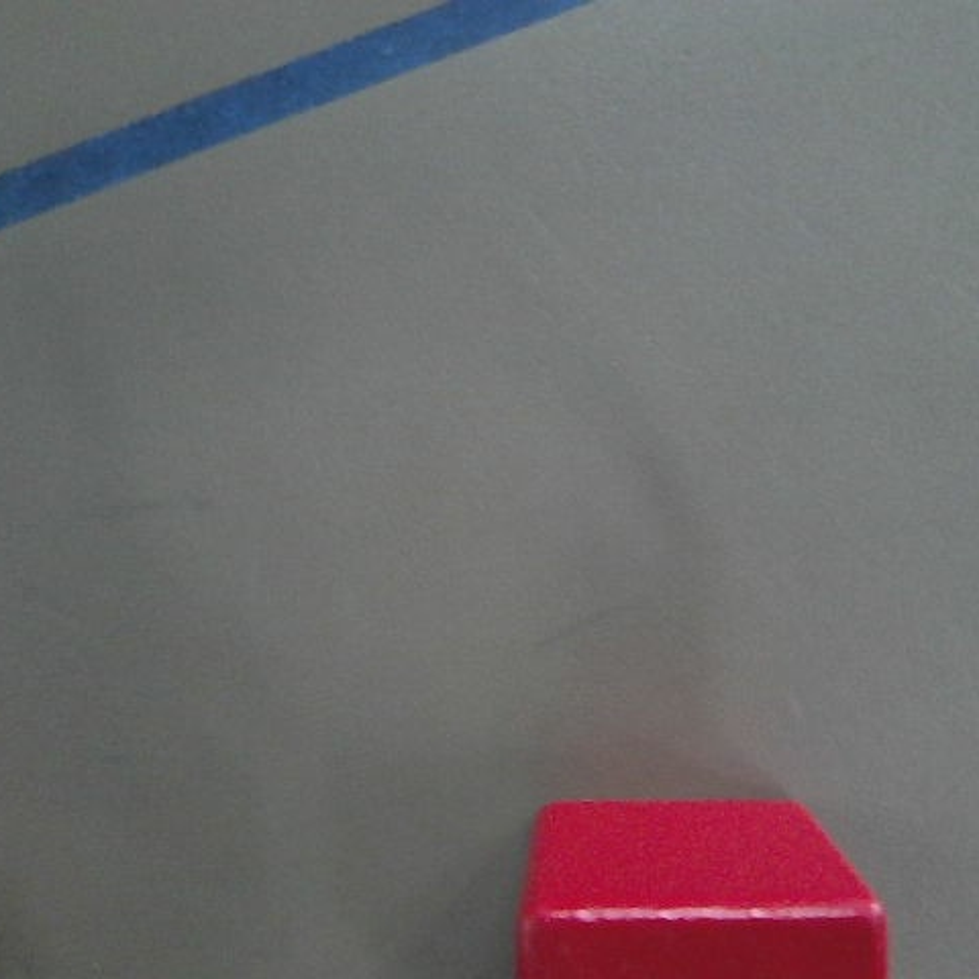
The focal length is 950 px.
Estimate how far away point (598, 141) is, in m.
0.182
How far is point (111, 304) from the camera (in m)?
0.180
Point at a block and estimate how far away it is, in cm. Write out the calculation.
Pixel: (708, 888)
Edge pixels: (527, 889), (869, 889)
Apparent size = 869 - 527 = 342 px
Real size ≈ 4.9 cm
Distance from the camera = focal length * real size / apparent size = 950 * 4.9 / 342 = 13.6 cm
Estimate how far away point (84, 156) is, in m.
0.181
